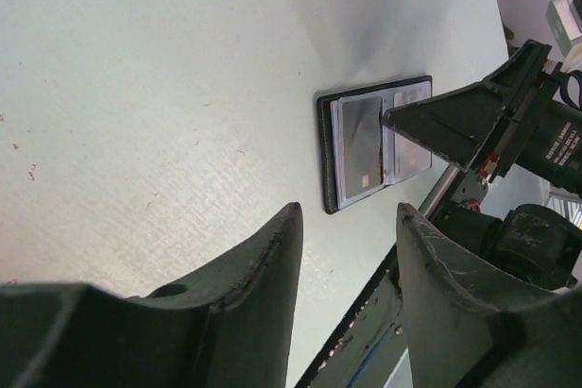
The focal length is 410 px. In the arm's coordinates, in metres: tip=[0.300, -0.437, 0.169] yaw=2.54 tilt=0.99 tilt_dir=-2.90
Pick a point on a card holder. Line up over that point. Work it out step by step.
Card holder: pixel (371, 159)
Spot straight below the gripper: (174, 156)
Error right in the picture ≈ 0.181 m
Error up in the picture ≈ -0.027 m
Picture right, in the arm's axes = (cos(yaw), sin(yaw)) = (cos(2.54), sin(2.54)) = (-0.824, 0.566)
Picture up, in the arm's axes = (-sin(yaw), cos(yaw)) = (-0.566, -0.824)
Move = error right * picture right + error up * picture up = 0.181 * (-0.824, 0.566) + (-0.027) * (-0.566, -0.824) = (-0.134, 0.125) m
Goal = tip + move = (0.300, -0.437) + (-0.134, 0.125) = (0.166, -0.312) m
Distance to move = sqrt((-0.134)^2 + 0.125^2) = 0.183 m
Already lined up (within 0.02 m)? 0.183 >= 0.02, so no
